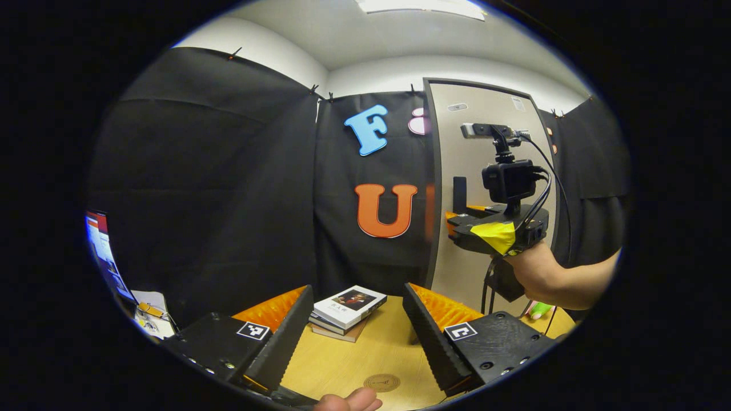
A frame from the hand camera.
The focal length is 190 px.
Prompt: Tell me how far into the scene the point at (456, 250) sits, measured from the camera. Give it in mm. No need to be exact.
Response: Roughly 365 millimeters.

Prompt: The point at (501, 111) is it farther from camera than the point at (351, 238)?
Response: no

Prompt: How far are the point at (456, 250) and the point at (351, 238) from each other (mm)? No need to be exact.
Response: About 622 millimeters, straight-line.

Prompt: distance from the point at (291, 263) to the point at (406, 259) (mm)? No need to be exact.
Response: Around 560 millimeters, point to point.

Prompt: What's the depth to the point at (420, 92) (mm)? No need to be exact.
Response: Close to 892 millimeters.

